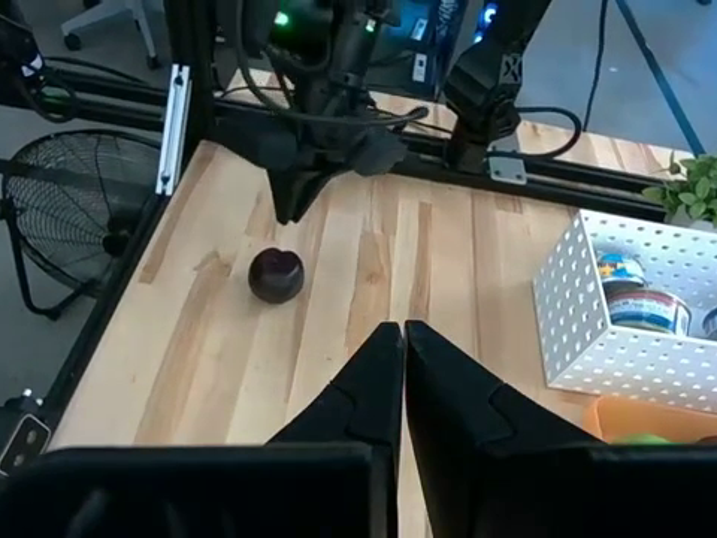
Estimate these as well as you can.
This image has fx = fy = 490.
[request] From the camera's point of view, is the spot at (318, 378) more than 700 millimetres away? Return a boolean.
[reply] False
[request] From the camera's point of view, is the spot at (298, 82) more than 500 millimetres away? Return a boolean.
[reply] False
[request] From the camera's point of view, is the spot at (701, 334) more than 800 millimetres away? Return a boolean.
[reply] False
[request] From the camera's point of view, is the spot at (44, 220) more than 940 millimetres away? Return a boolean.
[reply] True
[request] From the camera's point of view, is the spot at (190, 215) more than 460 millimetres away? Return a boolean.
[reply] True
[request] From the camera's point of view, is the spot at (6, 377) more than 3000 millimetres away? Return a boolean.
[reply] False
